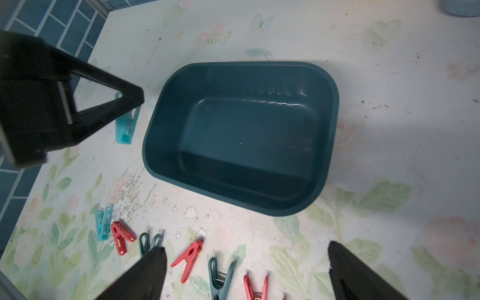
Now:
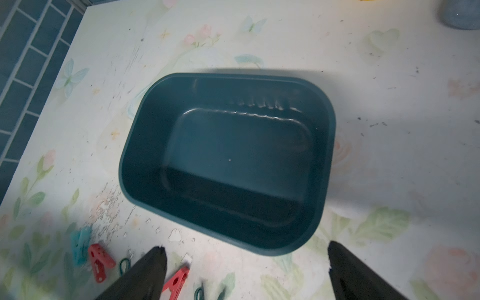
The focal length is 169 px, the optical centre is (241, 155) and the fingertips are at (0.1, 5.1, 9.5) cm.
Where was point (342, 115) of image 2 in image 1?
[346, 99]
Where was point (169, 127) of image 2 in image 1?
[185, 115]
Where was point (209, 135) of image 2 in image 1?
[221, 121]
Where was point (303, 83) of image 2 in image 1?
[310, 67]
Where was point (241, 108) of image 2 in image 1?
[252, 96]
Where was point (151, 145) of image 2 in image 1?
[170, 130]
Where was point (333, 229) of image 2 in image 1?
[337, 203]
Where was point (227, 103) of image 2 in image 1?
[239, 91]
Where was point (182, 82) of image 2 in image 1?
[198, 71]
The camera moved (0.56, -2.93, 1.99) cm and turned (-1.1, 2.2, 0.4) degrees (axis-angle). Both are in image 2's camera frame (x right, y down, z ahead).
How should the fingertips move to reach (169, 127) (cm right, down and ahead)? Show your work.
Match in image 1: (185, 115)
Lens distortion: small, but non-square pixels can throw off triangulation
Depth by eye ~ 27.7 cm
Right of the camera ~ -12.0 cm
Down from the camera ~ -4.2 cm
From the fingertips = (right, down, depth) - fingertips = (-12.0, -4.2, 27.7) - (0.1, 5.1, 9.5) = (-12.1, -9.3, 18.2) cm
Would closing now pinch that exact spot? no
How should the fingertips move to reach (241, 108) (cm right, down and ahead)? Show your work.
Match in image 1: (252, 96)
Lens distortion: small, but non-square pixels can throw off triangulation
Depth by eye ~ 25.5 cm
Right of the camera ~ 0.0 cm
Down from the camera ~ -6.5 cm
From the fingertips = (right, down, depth) - fingertips = (0.0, -6.5, 25.5) - (0.1, 5.1, 9.5) = (-0.1, -11.6, 16.0) cm
Would closing now pinch that exact spot? no
